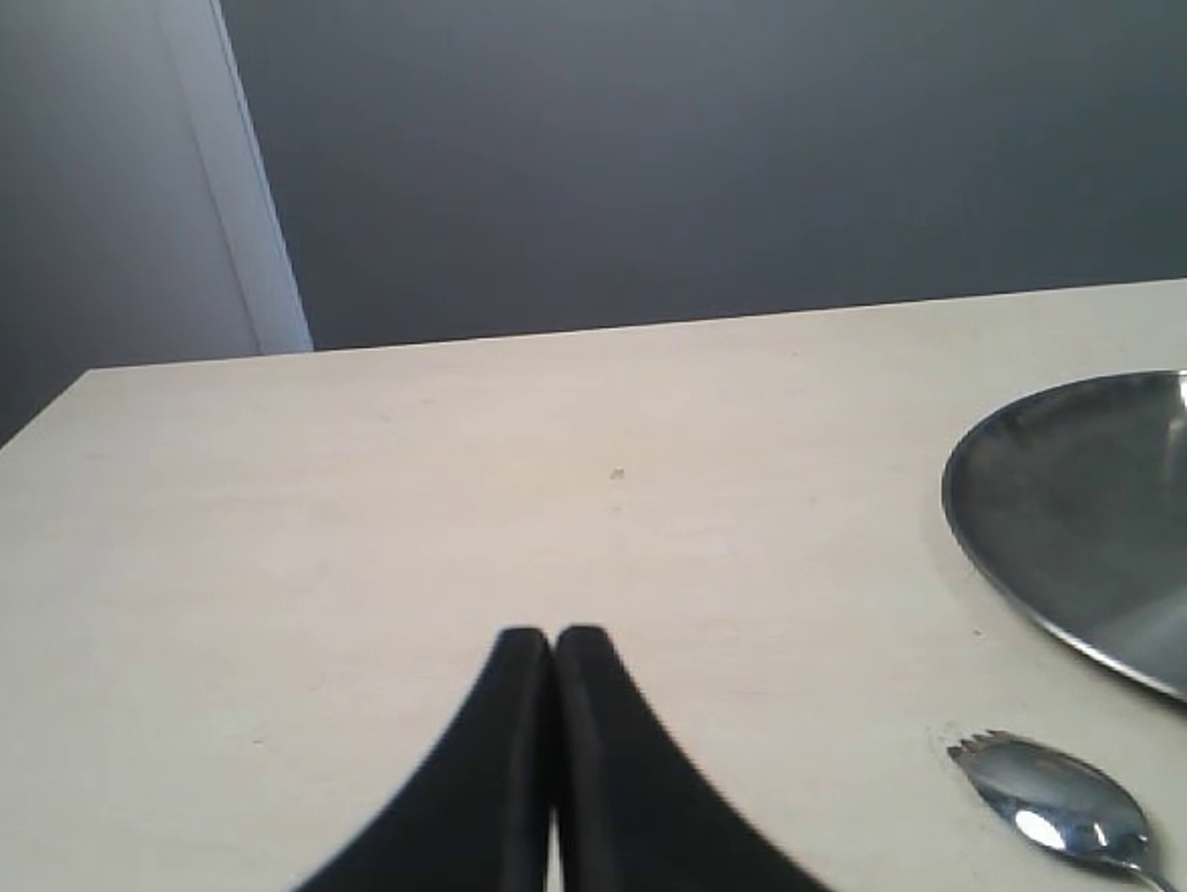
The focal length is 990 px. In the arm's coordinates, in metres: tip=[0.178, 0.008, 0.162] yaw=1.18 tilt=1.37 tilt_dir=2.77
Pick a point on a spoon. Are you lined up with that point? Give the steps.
Spoon: pixel (1059, 804)
Where the gripper would land if it went straight down: below the picture
Error right in the picture ≈ 0.146 m
Error up in the picture ≈ 0.124 m
Picture right, in the arm's axes = (cos(yaw), sin(yaw)) = (cos(1.18), sin(1.18)) = (0.381, 0.925)
Picture up, in the arm's axes = (-sin(yaw), cos(yaw)) = (-0.925, 0.381)
Move = error right * picture right + error up * picture up = 0.146 * (0.381, 0.925) + 0.124 * (-0.925, 0.381) = (-0.059, 0.182) m
Goal = tip + move = (0.178, 0.008) + (-0.059, 0.182) = (0.119, 0.190) m
Distance to move = sqrt((-0.059)^2 + 0.182^2) = 0.191 m
Lined up (within 0.02 m)? 0.191 >= 0.02, so no
